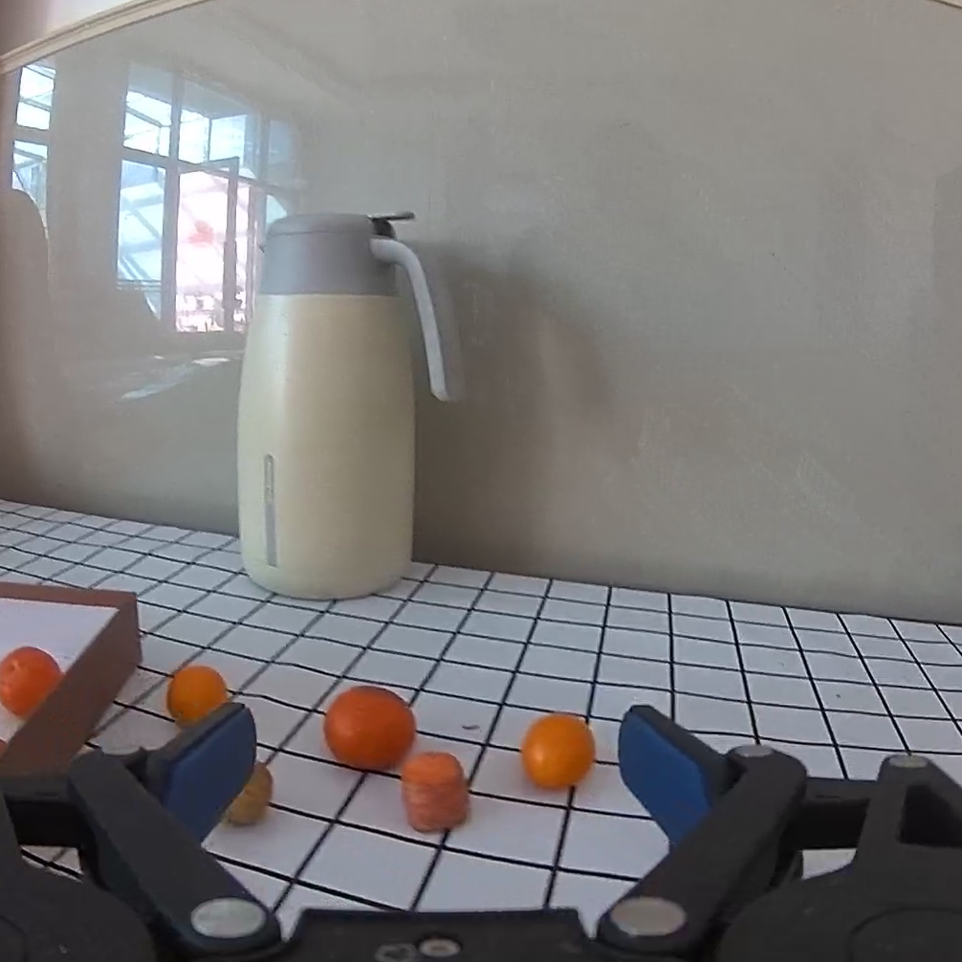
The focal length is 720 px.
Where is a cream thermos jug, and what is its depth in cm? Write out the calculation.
Position in the image: (327, 390)
Edges: (344, 596), (350, 214)
Size in the image = √((350 − 344)² + (596 − 214)²) = 382 px
True size ≈ 27.0 cm
Depth = focal length × true size / size in the image = 720 × 27.0 / 382 = 50.9 cm
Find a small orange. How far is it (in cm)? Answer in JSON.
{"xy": [25, 675], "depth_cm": 32.1}
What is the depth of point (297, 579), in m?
0.506
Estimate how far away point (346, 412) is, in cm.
47.8
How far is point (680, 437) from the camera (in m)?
0.544
